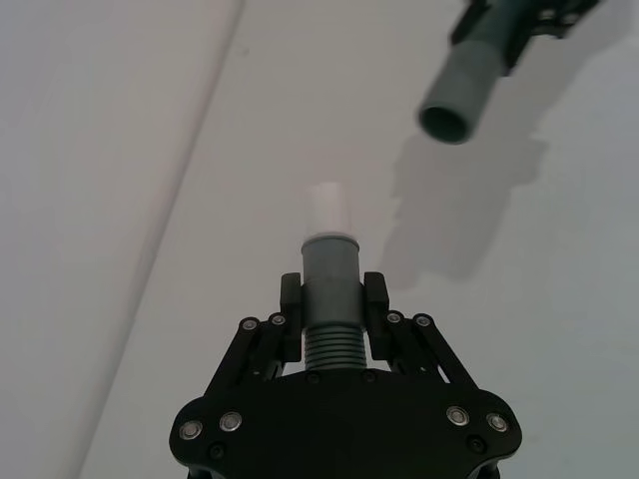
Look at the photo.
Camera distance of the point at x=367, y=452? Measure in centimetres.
8.2 centimetres
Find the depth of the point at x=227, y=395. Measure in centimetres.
9.8 centimetres
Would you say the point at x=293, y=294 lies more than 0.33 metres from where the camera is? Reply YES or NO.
NO
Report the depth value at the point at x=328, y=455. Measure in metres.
0.082 metres
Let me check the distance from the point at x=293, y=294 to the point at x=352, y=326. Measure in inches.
1.0 inches
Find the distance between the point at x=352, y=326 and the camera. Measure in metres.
0.144 metres
